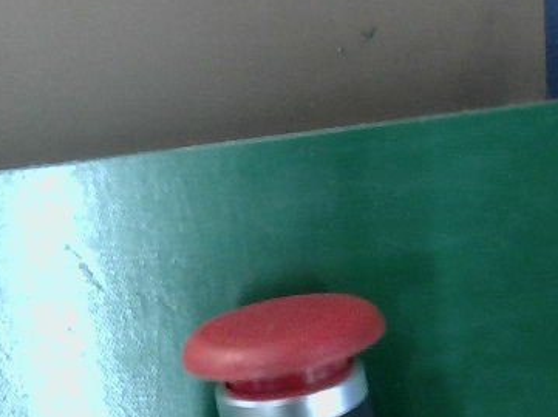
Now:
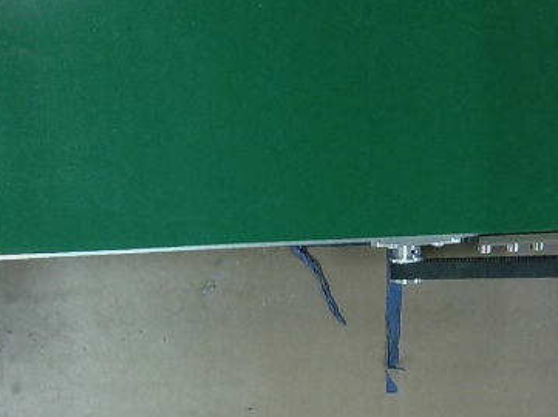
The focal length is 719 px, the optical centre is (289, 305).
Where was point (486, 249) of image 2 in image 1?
out of view
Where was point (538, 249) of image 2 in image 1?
out of view
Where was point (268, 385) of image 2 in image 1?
out of view
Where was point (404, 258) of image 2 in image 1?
out of view
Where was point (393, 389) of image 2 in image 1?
out of view
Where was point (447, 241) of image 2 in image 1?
out of view
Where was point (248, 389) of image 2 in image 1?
out of view
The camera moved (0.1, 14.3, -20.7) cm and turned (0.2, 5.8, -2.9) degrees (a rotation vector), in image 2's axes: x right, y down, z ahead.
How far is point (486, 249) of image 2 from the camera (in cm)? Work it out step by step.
Match in image 1: out of view, so can't triangulate
Depth by eye ≈ 38.6 cm
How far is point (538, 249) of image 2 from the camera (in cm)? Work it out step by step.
Match in image 1: out of view, so can't triangulate
Depth by eye ≈ 38.6 cm
